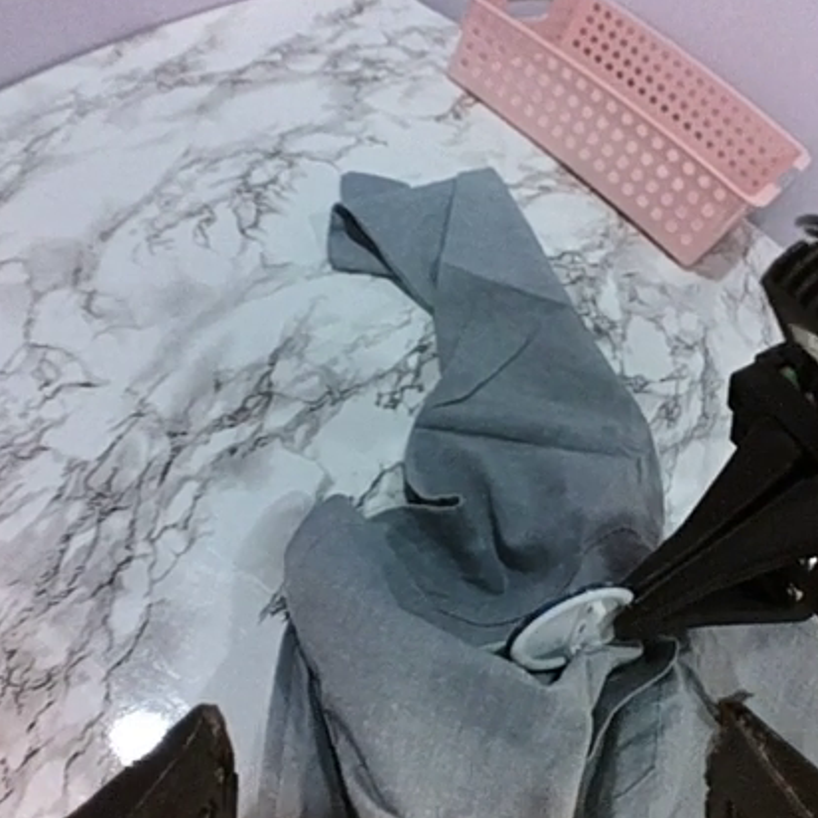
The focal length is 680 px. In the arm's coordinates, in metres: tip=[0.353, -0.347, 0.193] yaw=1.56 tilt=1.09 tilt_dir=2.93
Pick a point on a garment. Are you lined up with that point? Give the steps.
Garment: at (423, 763)
Spot straight below the gripper: (340, 780)
Gap right in the image ≈ 0.021 m
Gap up in the image ≈ 0.006 m
Image right, in the arm's axes = (cos(yaw), sin(yaw)) = (cos(1.56), sin(1.56)) = (0.011, 1.000)
Image up, in the arm's axes = (-sin(yaw), cos(yaw)) = (-1.000, 0.011)
Move = gap right * image right + gap up * image up = 0.021 * (0.011, 1.000) + 0.006 * (-1.000, 0.011) = (-0.006, 0.021) m
Goal = tip + move = (0.353, -0.347) + (-0.006, 0.021) = (0.347, -0.326) m
Length of the move = sqrt((-0.006)^2 + 0.021^2) = 0.022 m
Lined up (within 0.02 m)? 0.022 >= 0.02, so no
